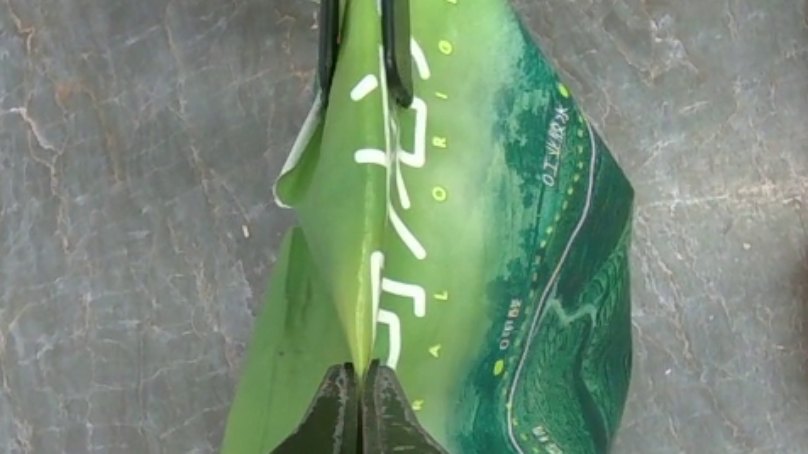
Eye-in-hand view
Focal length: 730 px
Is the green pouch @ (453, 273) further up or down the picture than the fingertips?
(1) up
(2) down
(1)
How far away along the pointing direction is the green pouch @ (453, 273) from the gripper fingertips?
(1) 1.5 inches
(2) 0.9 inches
(1)
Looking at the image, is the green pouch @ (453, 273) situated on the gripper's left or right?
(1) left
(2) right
(2)
